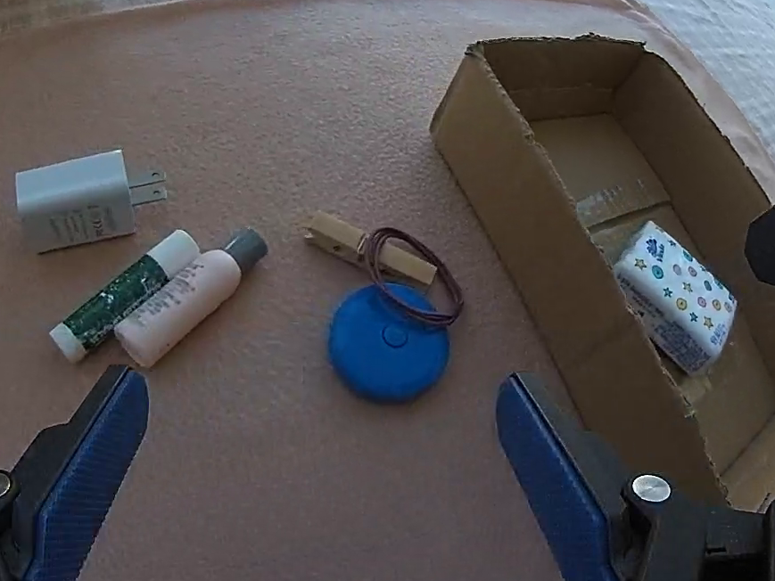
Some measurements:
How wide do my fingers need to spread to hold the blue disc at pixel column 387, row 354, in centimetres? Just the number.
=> 4.9
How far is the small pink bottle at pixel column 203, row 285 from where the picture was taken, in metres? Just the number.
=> 0.207
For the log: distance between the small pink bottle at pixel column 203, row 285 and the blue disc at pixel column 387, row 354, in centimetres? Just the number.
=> 7.6
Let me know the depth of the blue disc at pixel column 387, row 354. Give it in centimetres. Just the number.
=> 21.1
